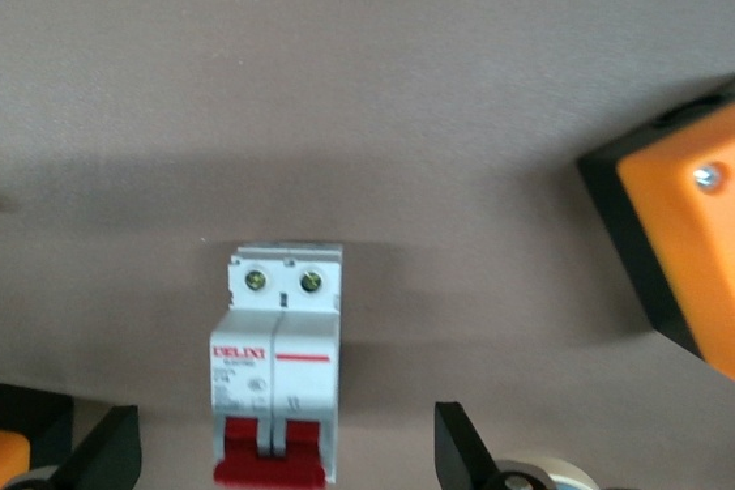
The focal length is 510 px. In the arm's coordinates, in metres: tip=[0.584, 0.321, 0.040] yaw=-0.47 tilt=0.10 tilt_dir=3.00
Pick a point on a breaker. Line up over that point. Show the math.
Breaker: at (274, 345)
Where the gripper would land: (287, 413)
Error right in the image ≈ 0.000 m
Error up in the image ≈ 0.029 m
Image right, in the arm's axes = (cos(yaw), sin(yaw)) = (cos(-0.47), sin(-0.47)) = (0.892, -0.453)
Image up, in the arm's axes = (-sin(yaw), cos(yaw)) = (0.453, 0.892)
Move = error right × image right + error up × image up = 0.000 × (0.892, -0.453) + 0.029 × (0.453, 0.892) = (0.013, 0.026) m
Goal = tip + move = (0.584, 0.321) + (0.013, 0.026) = (0.597, 0.347) m
Length of the move = √(0.013² + 0.026²) = 0.029 m
Lined up already (within 0.02 m)? 0.029 ≥ 0.02, so no
